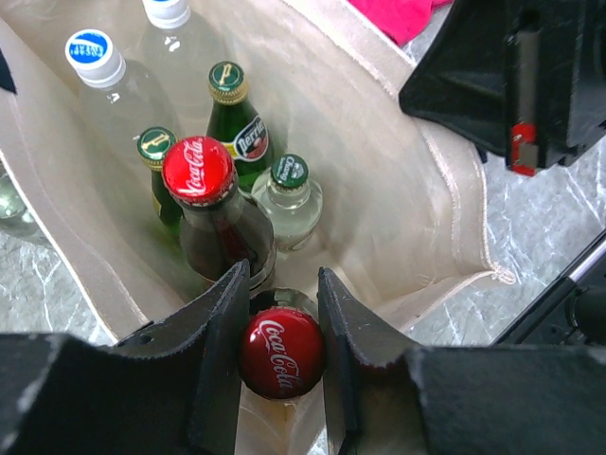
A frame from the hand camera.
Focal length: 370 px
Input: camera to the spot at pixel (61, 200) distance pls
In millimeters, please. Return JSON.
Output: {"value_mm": 181}
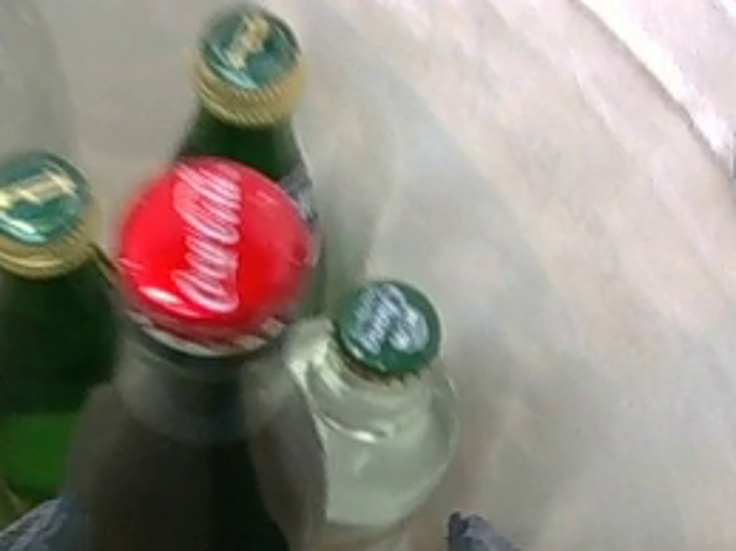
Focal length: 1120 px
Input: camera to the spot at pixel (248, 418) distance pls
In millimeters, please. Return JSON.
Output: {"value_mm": 187}
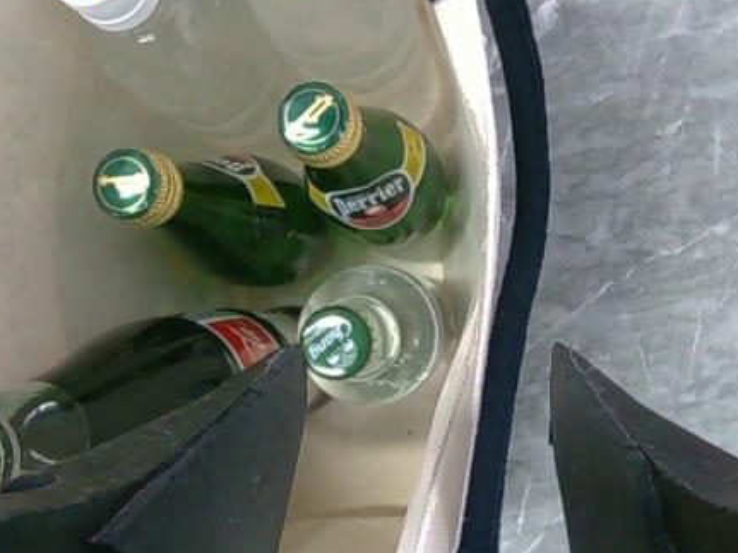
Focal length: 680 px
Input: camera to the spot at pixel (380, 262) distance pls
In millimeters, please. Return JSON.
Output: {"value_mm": 404}
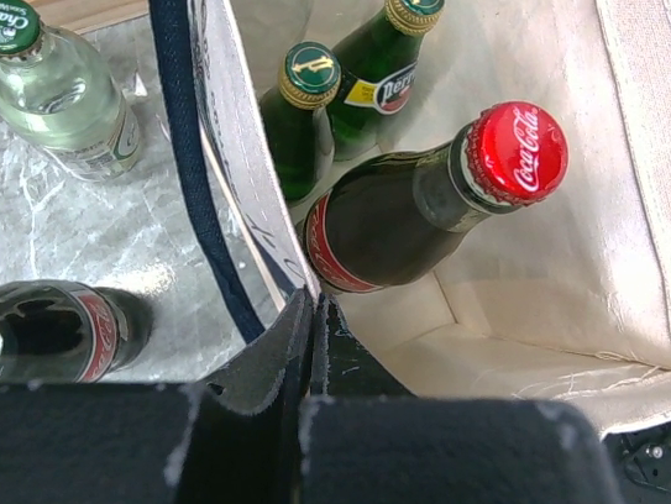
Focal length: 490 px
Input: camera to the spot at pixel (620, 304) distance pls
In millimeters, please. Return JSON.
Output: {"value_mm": 219}
